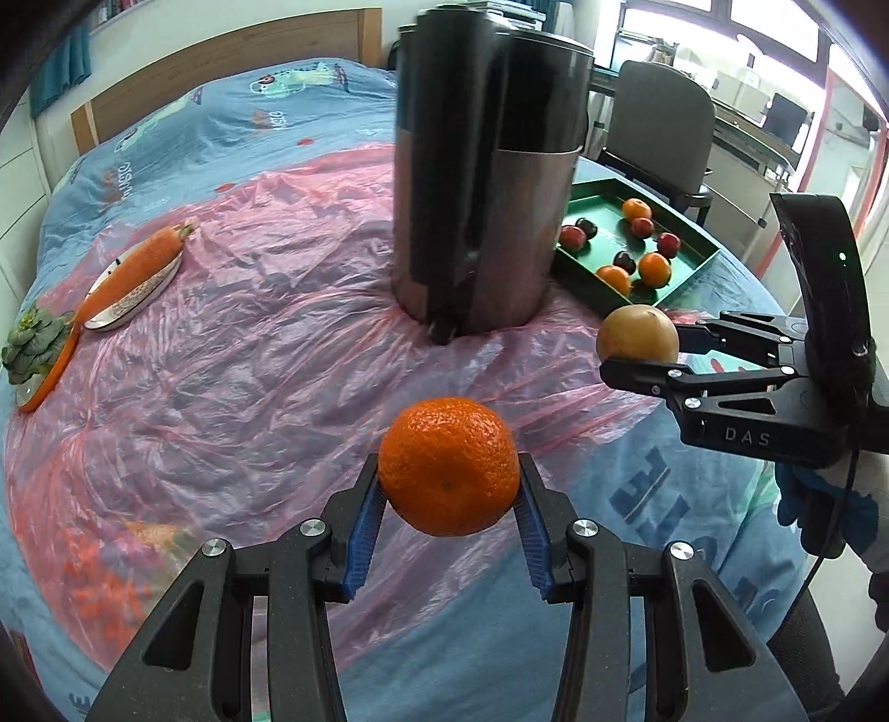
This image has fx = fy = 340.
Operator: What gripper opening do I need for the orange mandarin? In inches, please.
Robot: ~1.7 inches
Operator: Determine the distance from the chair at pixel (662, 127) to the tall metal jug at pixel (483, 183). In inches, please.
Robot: ~47.0 inches
